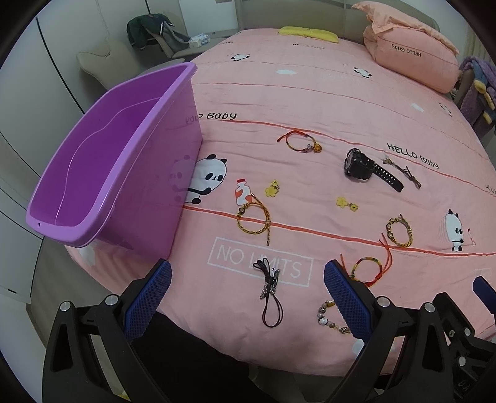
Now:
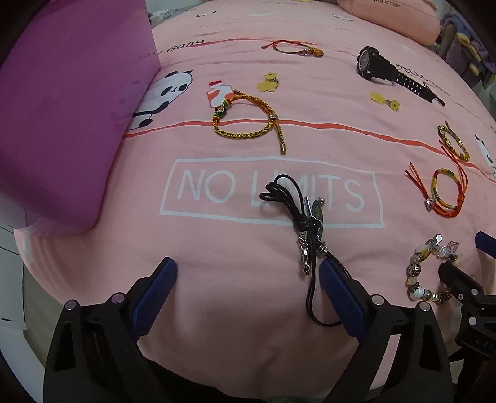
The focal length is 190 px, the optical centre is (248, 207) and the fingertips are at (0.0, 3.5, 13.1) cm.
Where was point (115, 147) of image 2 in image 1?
[178, 214]
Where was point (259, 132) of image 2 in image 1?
[258, 231]
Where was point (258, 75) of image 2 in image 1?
[267, 179]
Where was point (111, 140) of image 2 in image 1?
[175, 209]
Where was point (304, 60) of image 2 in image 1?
[303, 161]
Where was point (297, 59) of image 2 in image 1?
[298, 159]
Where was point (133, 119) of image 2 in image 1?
[188, 193]
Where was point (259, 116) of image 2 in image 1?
[262, 217]
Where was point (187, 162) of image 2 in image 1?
[222, 240]
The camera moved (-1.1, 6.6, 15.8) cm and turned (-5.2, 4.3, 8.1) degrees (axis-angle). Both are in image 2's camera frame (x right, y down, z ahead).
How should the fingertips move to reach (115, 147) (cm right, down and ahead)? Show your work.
In image 1: (178, 214)
Lens distortion: too large to triangulate
Depth ≈ 14.9 cm
Right of the camera ≈ -13.2 cm
Down from the camera ≈ -6.0 cm
Offset = (right, down, depth) - fingertips = (-13.2, -6.0, 14.9) - (0.0, 3.5, 13.1) = (-13.2, -9.5, 1.8) cm
Between the fingers? no
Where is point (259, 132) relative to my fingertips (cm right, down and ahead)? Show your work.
In image 1: (258, 231)
Lens distortion: small
With the camera's turn undone = (258, 231) rotated by (5.2, -4.3, -8.1) degrees = (246, 213)
Shift in y = 213 - 132 = 81 px
Pixels from centre = 213 - 207 = 6 px
Depth = (focal length × move down - pixels from centre × move ahead) / shift = (190 × 6.6 - 6 × 15.8) / 81 = (1254 - 94.8) / 81 = 1159.2 / 81 = 14.3 cm
Right of the camera ≈ 0.9 cm
Down from the camera ≈ -5.9 cm
Offset = (right, down, depth) - fingertips = (0.9, -5.9, 14.3) - (0.0, 3.5, 13.1) = (0.9, -9.4, 1.2) cm
Between the fingers? no
